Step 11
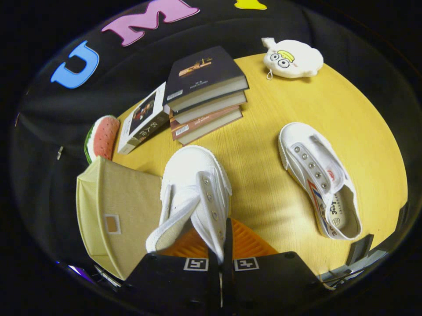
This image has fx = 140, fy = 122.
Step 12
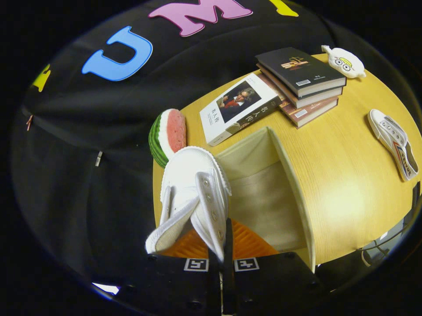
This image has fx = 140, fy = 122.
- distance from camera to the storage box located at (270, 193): 31.8 cm
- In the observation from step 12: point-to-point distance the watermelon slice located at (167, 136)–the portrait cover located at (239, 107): 25.1 cm
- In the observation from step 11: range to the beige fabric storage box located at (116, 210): 18.6 cm
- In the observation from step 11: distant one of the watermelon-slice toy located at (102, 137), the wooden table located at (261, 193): The watermelon-slice toy
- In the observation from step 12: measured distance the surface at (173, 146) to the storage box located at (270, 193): 33.2 cm
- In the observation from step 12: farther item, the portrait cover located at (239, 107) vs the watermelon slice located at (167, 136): The watermelon slice
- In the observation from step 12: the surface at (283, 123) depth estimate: 36.2 cm
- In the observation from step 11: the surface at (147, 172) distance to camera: 38.6 cm
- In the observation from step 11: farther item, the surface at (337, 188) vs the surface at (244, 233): The surface at (337, 188)
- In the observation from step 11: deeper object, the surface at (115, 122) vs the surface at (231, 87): The surface at (115, 122)
